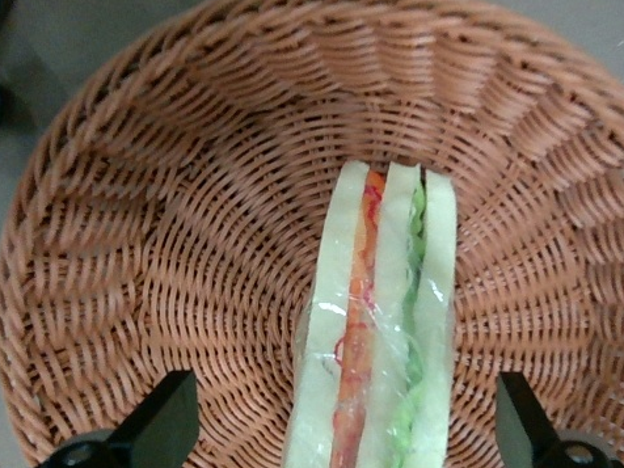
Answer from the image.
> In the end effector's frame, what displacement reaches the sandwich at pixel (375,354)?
Right 0.8 cm; up 0.7 cm; forward 0.3 cm
